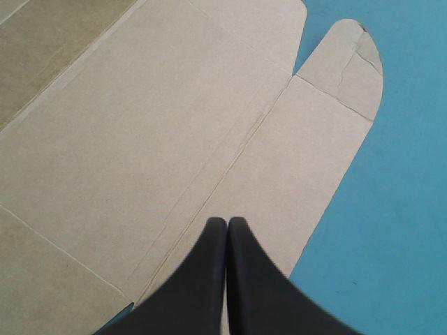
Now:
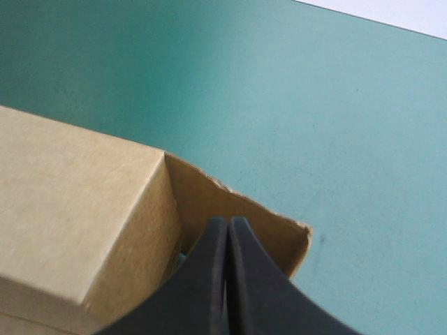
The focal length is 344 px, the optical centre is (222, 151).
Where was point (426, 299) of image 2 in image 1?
[431, 134]
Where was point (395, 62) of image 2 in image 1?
out of view
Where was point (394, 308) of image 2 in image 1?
[400, 135]
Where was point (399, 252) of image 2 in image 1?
[412, 92]
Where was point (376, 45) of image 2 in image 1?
out of view
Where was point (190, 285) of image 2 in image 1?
on the gripper
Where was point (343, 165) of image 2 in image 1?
[369, 11]
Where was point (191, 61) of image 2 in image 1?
out of view
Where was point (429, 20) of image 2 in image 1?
out of view
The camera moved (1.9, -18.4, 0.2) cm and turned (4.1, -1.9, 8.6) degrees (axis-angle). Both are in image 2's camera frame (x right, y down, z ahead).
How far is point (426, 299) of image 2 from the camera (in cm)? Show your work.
Match in image 1: (431, 134)
Lens distortion: small
Without the rotation = (431, 134) rotated by (-4.1, 1.9, -8.6) degrees = (443, 126)
Shift in y = 126 − 299 = -173 px
Pixels from centre = 126 − 151 = -25 px
Depth = (focal length × move down − pixels from centre × move ahead) / shift = (344 × (-18.4) − (-25) × 0.2) / (-173) = (-6329.6 − (-5)) / (-173) = -6324.6 / (-173) = 36.6 cm
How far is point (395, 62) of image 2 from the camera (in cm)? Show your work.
Match in image 1: out of view, so can't triangulate
Estimated depth ≈ 49.7 cm
